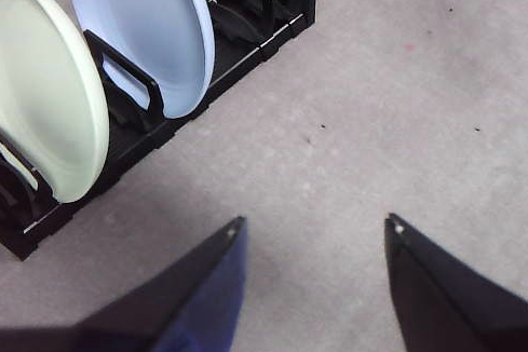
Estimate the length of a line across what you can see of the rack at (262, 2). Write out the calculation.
Real size ≈ 12.4 cm
Edges: (93, 32), (174, 132)
Apparent size = √((174 - 93)² + (132 - 32)²) = 129 px
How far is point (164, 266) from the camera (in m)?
0.433
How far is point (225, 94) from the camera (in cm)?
54.3
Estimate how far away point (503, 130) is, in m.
0.523
